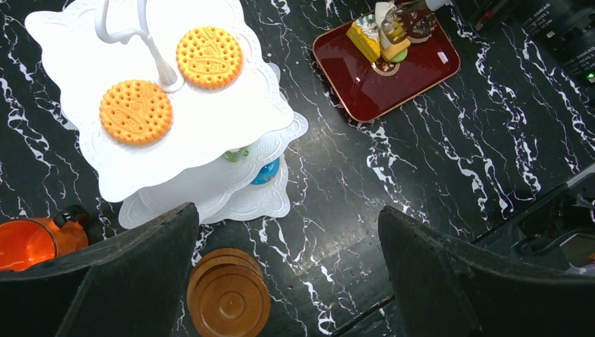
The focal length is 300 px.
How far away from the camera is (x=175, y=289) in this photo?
0.12 m

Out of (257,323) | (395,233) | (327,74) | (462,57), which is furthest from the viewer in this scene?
(462,57)

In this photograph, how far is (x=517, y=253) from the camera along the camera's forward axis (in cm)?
53.2

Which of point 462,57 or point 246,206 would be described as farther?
point 462,57

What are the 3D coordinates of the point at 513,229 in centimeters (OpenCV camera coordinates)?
(39.7, 10.5, 53.6)

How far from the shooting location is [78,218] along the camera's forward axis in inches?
16.29

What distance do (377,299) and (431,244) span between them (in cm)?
44.7

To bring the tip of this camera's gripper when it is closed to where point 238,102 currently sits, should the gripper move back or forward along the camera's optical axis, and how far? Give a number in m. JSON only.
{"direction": "forward", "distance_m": 0.084}

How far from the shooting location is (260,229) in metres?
0.48

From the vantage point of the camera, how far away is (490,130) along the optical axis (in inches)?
21.77

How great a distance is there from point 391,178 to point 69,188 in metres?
0.50

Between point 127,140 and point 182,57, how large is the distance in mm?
72

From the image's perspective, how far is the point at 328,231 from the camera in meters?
0.49

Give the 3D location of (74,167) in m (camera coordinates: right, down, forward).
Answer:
(-0.324, -0.006, 0.448)

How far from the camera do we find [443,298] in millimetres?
85

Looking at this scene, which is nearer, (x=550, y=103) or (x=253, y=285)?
(x=253, y=285)

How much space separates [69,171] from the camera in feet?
1.46

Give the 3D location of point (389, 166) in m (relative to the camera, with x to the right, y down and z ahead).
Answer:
(0.167, -0.008, 0.518)

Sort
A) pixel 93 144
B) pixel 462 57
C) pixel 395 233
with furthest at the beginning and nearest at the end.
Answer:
pixel 462 57
pixel 93 144
pixel 395 233

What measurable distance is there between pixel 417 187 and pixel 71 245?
0.52 meters

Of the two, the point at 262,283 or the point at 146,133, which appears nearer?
the point at 146,133

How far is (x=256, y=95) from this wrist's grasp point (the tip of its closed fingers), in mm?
117

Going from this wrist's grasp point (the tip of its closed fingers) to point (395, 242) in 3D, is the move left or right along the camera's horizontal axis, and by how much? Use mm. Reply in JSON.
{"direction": "right", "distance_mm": 44}

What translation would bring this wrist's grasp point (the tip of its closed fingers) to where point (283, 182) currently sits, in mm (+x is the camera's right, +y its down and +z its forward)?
(-11, -1, 317)

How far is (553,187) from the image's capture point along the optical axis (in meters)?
0.56

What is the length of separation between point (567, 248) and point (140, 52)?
72.9cm

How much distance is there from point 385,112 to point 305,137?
0.15m
